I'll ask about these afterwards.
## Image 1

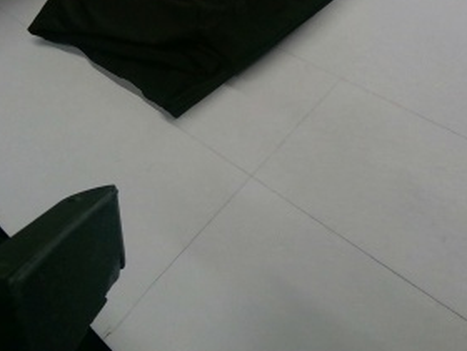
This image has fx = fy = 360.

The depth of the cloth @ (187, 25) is 26.2cm.
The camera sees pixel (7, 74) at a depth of 28.1cm.
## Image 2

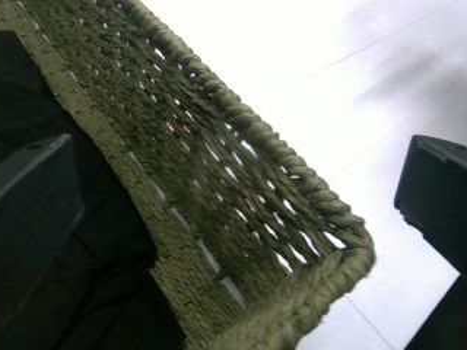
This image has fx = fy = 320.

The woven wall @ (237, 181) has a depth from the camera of 13.0cm.
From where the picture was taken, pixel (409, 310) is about 20.8cm away.
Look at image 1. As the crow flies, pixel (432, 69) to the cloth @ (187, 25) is 17.1cm.
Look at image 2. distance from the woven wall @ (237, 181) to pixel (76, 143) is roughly 12.1cm
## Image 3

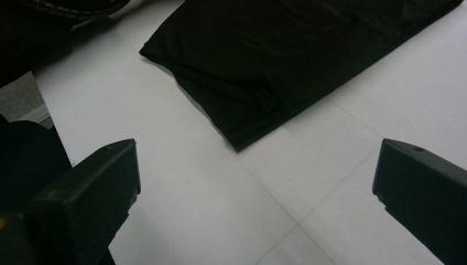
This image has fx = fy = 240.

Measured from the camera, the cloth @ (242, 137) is 18.8cm away.
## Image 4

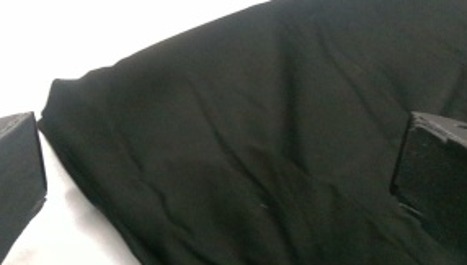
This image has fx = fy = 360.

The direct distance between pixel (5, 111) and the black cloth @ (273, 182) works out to 9.5cm.
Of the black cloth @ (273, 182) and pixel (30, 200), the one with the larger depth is the black cloth @ (273, 182).
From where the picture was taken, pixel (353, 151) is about 12.9cm away.
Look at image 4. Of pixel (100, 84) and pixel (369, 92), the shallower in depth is pixel (100, 84).
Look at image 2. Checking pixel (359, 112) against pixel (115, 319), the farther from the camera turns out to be pixel (359, 112).
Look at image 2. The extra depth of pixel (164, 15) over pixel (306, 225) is 21.4cm.
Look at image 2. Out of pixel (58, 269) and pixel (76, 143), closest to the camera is pixel (58, 269).
